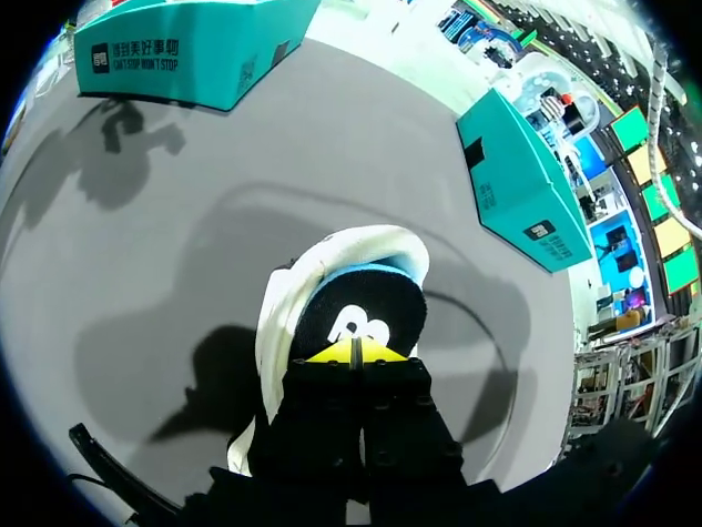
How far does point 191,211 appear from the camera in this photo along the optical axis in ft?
0.56

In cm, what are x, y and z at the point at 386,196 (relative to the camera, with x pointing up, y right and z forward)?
(7.8, 4.2, 26.7)

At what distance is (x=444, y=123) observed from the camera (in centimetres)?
41.4

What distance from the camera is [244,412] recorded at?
0.14 m

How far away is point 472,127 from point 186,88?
1.664 feet

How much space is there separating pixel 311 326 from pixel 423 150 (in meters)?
0.34

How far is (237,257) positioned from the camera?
0.588 ft

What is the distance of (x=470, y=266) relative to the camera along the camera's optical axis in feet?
0.98

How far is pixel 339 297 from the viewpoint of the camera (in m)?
0.10

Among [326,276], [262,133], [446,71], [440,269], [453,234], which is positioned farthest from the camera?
[446,71]

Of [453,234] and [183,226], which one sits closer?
[183,226]

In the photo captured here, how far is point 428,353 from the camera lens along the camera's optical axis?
22.9 cm

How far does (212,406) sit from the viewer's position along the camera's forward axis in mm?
135

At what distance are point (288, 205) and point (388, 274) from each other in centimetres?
15.3

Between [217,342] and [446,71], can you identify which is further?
[446,71]

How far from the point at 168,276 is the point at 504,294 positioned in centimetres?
43.2

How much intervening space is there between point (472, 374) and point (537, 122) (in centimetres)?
397.6

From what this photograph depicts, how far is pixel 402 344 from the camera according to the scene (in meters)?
0.11

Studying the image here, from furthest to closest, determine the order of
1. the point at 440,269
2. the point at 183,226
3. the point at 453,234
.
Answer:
the point at 453,234 → the point at 440,269 → the point at 183,226

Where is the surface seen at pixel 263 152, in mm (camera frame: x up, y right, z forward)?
(116, -93, 216)

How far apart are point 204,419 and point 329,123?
0.35 meters

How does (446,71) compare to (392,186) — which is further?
(446,71)

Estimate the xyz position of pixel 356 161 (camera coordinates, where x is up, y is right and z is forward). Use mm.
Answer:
(123, 6, 265)
